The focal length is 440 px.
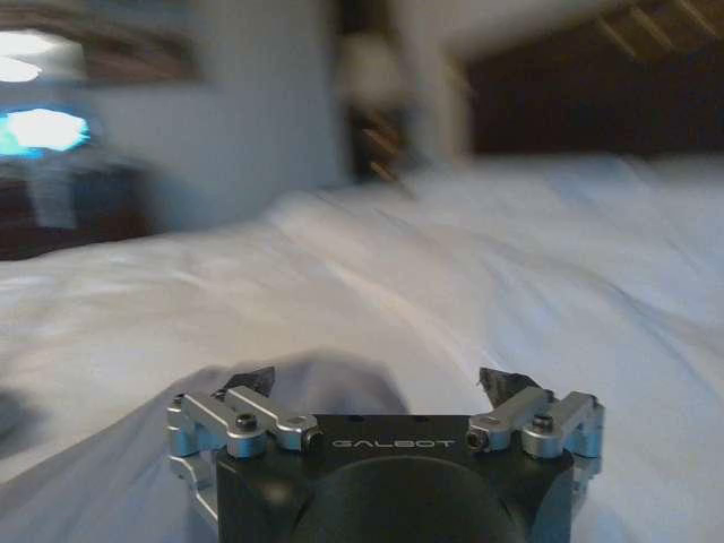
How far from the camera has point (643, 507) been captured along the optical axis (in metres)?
0.279

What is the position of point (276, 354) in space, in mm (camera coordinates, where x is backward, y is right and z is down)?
(-590, -107, 106)

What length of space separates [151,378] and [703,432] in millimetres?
563

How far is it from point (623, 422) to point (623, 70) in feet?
4.560

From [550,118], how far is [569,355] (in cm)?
150.0

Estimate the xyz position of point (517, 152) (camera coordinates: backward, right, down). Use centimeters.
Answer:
(-185.1, 67.7, -51.7)

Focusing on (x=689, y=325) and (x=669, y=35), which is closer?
(x=689, y=325)

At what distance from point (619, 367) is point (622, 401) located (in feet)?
0.155

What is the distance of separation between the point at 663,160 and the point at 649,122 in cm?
12.7

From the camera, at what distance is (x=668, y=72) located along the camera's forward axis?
1.228 metres

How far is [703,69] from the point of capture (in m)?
1.149

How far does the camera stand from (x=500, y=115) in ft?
6.293

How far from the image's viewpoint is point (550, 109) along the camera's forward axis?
1.658 metres

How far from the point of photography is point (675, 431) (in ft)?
1.083

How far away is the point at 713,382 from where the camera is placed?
0.368 meters

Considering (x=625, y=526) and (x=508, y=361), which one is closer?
(x=625, y=526)

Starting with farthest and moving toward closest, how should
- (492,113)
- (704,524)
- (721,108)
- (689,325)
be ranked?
1. (492,113)
2. (721,108)
3. (689,325)
4. (704,524)

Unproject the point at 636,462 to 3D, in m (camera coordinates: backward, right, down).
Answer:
(-0.312, 0.199, 0.133)

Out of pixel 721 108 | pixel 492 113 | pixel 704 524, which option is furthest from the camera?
pixel 492 113

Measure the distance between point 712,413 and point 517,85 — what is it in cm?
173.4

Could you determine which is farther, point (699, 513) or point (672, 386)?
point (672, 386)

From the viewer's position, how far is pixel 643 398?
36.9 cm

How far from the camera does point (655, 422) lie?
34.4cm
